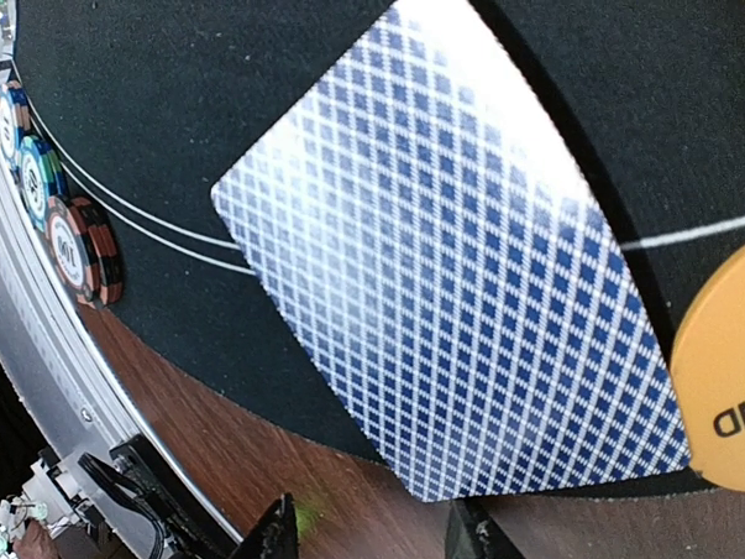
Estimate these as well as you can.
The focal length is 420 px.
Aligning the claw with the striped poker chip near (72, 250) in the tool frame takes 10.0 centimeters left and 5.4 centimeters up.
The Euclidean distance from the gripper fingertips to the teal poker chip near (42, 176) is 15.7 centimeters.
The forward distance from the fingertips along the tool axis to the striped poker chip near (72, 250) is 4.8 centimeters.
